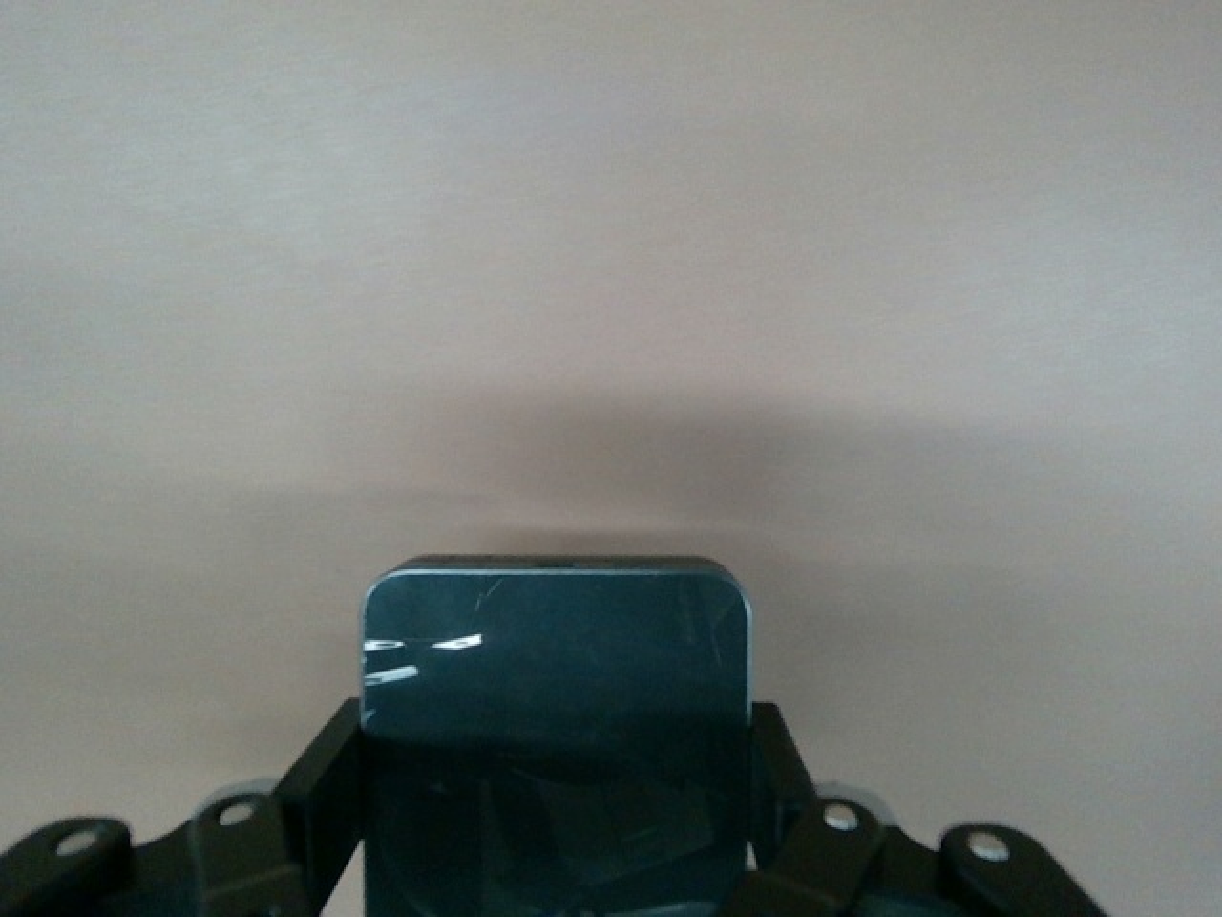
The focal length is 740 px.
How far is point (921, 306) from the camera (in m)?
0.208
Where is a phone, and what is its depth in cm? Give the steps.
Position in the image: (558, 702)
Edge pixels: (365, 736), (747, 736)
Span in pixels = 747 - 365 = 382 px
True span ≈ 7.1 cm
Depth = focal length · true span / span in pixels = 740 · 7.1 / 382 = 13.8 cm
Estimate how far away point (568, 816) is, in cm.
13.7
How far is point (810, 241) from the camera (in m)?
0.202
